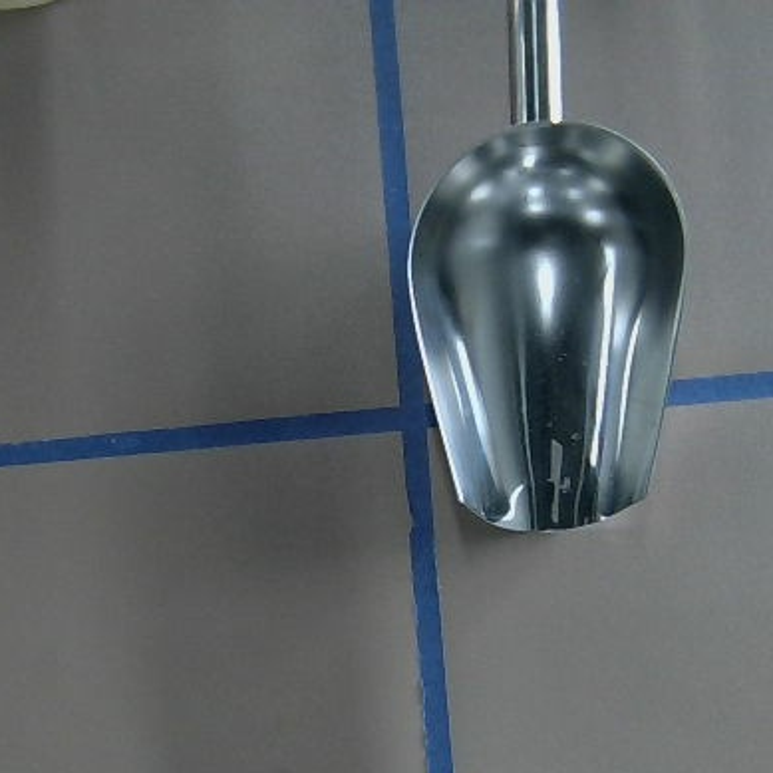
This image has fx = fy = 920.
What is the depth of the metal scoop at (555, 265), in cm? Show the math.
Real size ~ 9.6 cm
Endpoints: (410, 265), (682, 265)
Size in pixels = 682 - 410 = 272 px
Distance = focal length * real size / size in pixels = 920 * 9.6 / 272 = 32.5 cm
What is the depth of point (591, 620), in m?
0.36
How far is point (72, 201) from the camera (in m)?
0.40
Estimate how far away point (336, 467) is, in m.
0.38
